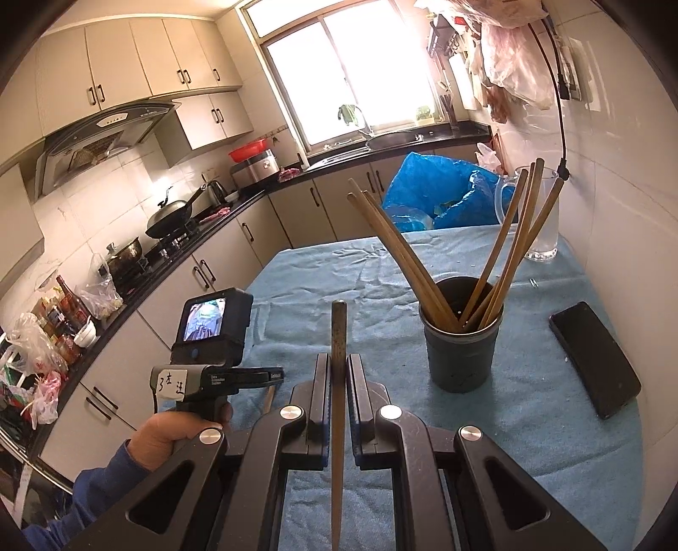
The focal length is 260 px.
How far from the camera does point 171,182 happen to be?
58.54 inches

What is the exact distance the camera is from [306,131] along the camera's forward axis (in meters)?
1.89

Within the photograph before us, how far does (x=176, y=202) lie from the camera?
1196 millimetres

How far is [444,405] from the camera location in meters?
0.24

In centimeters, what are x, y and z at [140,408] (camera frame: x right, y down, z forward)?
(-79.3, 47.2, 77.0)

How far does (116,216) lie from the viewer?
1.11 m

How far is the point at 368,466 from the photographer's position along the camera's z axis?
0.219 ft

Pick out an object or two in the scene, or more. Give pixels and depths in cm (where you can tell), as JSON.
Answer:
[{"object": "pale wall", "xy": [615, 204]}, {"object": "black countertop", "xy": [237, 208], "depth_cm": 138.8}, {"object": "bright sliding window", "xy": [352, 72]}, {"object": "white tiled wall", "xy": [127, 178], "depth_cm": 115.3}, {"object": "range hood", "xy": [98, 140]}]

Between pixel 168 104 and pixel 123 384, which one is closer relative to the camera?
pixel 123 384

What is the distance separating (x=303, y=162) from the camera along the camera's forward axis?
1.70 metres

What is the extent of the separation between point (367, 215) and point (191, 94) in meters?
1.92

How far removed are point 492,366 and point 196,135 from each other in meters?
1.93

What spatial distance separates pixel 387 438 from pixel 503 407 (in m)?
0.23

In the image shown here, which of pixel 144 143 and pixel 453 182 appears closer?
pixel 453 182

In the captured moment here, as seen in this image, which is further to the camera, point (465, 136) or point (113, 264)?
point (465, 136)

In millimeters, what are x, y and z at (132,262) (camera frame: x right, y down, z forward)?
(-963, -151, 965)

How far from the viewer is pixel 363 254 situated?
55.6 cm

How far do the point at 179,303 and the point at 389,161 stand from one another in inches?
51.10
